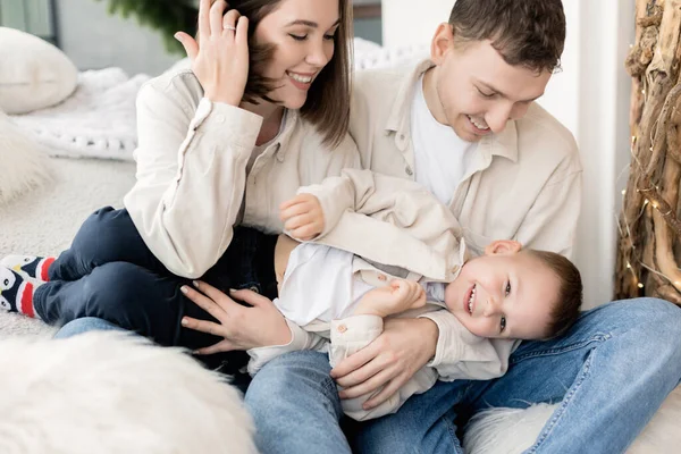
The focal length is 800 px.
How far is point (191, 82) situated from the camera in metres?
1.41

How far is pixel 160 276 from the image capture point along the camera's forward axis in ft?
4.20

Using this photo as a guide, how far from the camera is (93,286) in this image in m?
1.21

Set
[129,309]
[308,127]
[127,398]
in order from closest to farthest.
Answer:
[127,398]
[129,309]
[308,127]

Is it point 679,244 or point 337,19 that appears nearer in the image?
point 337,19

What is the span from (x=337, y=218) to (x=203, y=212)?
219 millimetres

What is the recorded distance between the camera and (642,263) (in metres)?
1.75

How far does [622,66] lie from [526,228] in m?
0.63

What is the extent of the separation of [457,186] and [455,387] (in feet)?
1.17

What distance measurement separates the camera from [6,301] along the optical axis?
4.75ft

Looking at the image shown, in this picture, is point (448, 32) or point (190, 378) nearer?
point (190, 378)

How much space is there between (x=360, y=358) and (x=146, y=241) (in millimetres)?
376

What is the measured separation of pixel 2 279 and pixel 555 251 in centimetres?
101

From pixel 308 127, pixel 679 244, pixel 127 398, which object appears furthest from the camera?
pixel 679 244

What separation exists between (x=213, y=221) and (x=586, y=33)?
109 centimetres

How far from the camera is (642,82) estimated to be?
69.1 inches

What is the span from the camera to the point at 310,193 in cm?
130

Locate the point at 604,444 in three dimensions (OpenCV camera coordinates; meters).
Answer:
(0.37, 0.30, 1.12)

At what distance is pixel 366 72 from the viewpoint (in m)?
1.62

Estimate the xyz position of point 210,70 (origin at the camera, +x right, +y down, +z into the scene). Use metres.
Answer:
(-0.21, -0.25, 1.28)

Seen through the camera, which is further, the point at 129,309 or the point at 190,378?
the point at 129,309

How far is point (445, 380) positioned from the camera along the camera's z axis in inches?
53.9

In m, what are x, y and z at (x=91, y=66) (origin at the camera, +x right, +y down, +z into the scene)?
(-0.84, -0.54, 2.72)
